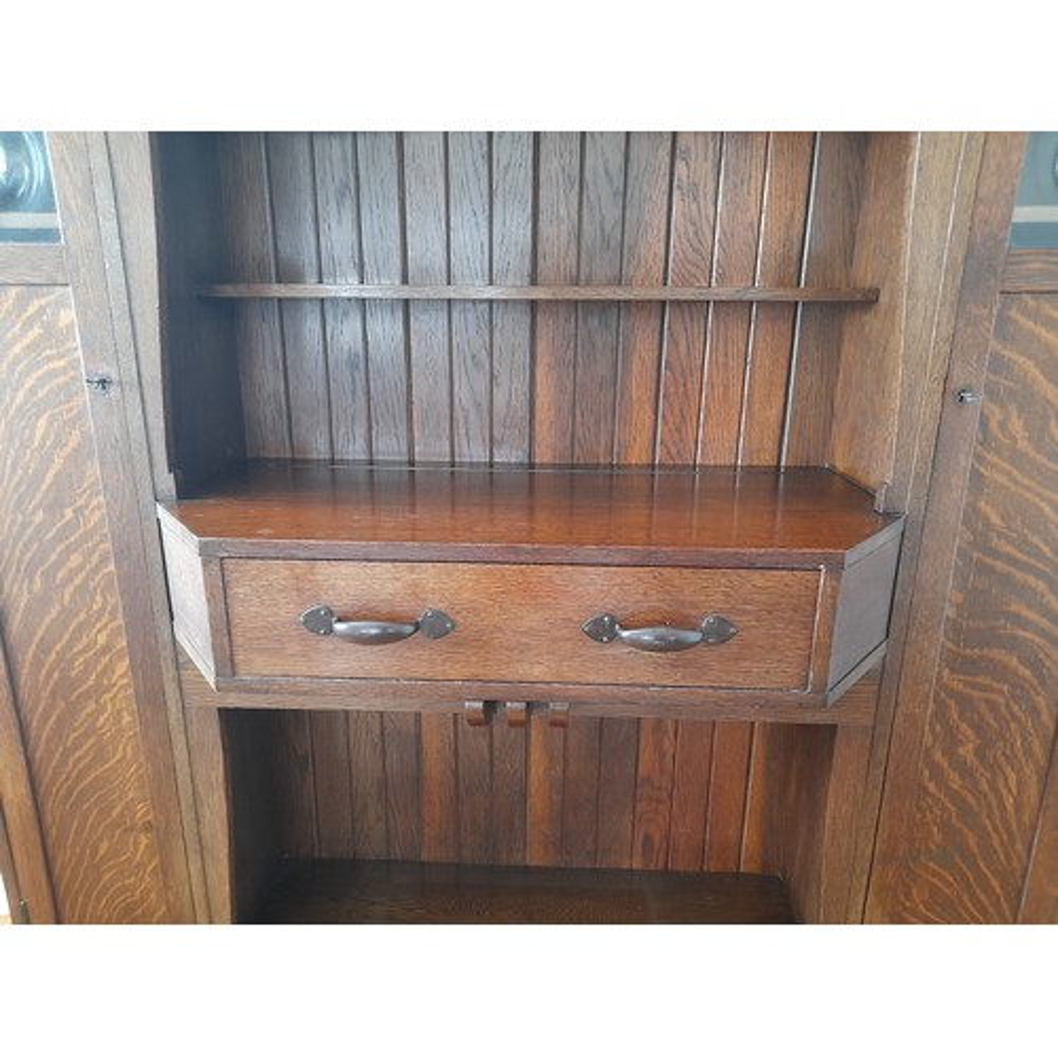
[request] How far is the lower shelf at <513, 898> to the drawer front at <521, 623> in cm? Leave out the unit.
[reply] 51.0
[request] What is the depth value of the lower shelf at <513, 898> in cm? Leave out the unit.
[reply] 119.6
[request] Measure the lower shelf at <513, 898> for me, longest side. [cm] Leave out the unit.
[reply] 67.8
